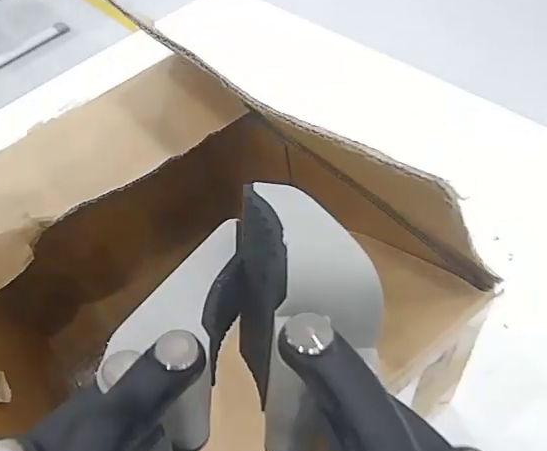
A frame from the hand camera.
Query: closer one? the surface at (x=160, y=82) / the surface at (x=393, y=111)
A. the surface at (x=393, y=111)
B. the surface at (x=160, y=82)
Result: B.
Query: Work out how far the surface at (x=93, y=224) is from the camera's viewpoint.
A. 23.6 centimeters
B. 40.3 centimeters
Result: B.
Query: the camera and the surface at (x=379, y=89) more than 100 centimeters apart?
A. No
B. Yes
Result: A.
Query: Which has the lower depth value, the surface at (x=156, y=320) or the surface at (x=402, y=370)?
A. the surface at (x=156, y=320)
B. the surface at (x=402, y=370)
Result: A.
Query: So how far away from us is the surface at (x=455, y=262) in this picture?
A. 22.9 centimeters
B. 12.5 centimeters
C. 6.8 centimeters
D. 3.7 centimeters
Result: A.
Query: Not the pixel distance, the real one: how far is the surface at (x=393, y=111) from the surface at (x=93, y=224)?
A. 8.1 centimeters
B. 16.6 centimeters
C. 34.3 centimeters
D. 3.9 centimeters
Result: C.
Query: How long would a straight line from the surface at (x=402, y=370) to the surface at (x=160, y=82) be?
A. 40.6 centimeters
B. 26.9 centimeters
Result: B.
